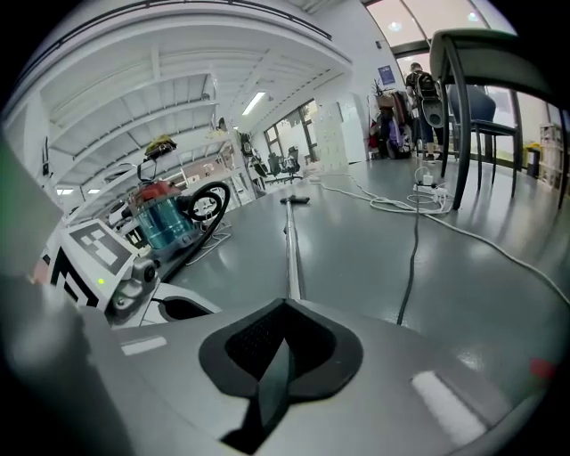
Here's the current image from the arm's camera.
(1) I want the one farther from the camera, the wand near (291, 253) or the black floor nozzle near (295, 200).
[1] the black floor nozzle
[2] the wand
Solution: 1
(2) What's the straight distance from the wand near (291, 253) over to the spot at (299, 228)?
[1] 291 mm
[2] 422 mm
[3] 612 mm
[4] 201 mm
Solution: 4
(3) What depth would a depth sensor at the camera report for the blue canister vacuum near (166, 219)?
[1] 571 mm
[2] 1228 mm
Solution: 1
